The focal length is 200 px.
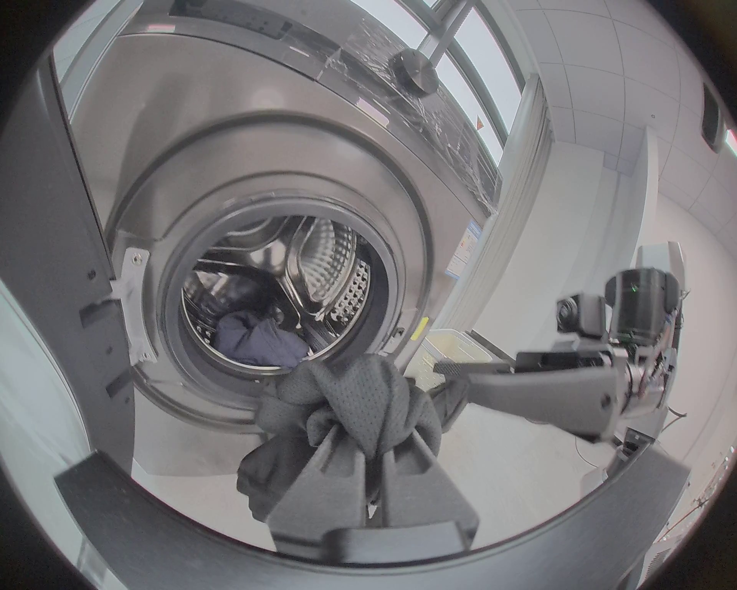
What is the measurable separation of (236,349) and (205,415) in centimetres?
12.8

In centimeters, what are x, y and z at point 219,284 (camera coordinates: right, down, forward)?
(-36.2, -2.1, 41.8)

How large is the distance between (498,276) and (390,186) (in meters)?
2.40

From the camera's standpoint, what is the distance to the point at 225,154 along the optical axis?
0.12m

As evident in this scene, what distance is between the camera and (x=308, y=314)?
0.59m

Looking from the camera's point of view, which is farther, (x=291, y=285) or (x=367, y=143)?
(x=291, y=285)

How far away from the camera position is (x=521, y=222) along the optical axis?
1787mm

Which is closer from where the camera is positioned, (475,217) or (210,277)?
(475,217)

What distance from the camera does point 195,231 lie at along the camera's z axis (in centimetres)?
13.3

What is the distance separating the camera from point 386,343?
14.36 inches

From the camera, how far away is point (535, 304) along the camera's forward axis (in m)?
1.79

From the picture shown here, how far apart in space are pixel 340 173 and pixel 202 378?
0.970ft

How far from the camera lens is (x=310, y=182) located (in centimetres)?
17.2

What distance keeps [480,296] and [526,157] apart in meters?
1.49

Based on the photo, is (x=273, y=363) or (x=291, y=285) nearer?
(x=273, y=363)

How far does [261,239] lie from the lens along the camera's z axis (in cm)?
41.0

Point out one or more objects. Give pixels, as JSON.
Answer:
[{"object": "cloth", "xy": [372, 442]}]

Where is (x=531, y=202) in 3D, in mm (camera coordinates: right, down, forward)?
(1858, -1036, 1726)
